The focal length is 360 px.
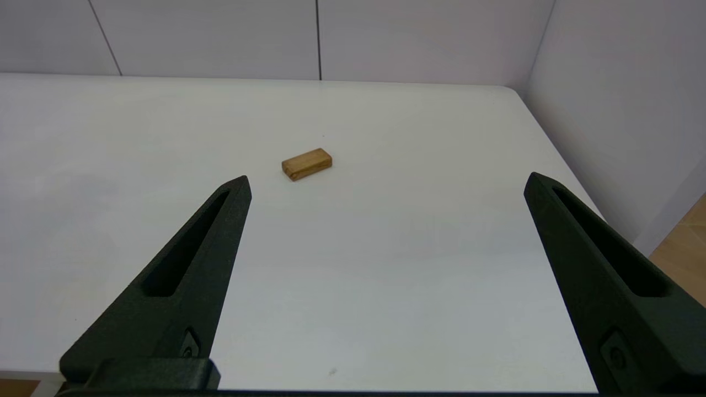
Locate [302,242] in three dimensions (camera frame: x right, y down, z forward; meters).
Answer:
(-0.023, 0.037, 0.412)

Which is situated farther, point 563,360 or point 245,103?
point 245,103

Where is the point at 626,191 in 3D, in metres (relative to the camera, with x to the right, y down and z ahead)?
(0.400, -0.026, 0.441)

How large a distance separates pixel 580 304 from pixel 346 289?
285mm

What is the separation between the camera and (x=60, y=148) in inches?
21.42

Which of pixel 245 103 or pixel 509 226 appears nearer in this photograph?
pixel 509 226

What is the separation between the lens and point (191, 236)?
97 millimetres

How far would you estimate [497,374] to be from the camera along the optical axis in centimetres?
30.4

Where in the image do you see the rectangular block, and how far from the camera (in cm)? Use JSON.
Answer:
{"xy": [307, 164], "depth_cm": 48.9}

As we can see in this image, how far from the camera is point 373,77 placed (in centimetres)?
68.9

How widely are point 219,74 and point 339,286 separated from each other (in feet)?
1.744

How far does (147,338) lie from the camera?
0.222 ft

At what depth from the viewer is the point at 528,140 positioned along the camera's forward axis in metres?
0.568

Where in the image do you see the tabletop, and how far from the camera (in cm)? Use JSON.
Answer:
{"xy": [385, 286], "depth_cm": 37.1}

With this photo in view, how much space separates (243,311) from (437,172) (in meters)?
0.326

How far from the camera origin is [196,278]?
0.084 meters

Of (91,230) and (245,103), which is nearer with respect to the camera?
(91,230)

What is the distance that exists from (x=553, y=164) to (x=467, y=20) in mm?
297

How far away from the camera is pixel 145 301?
0.075m
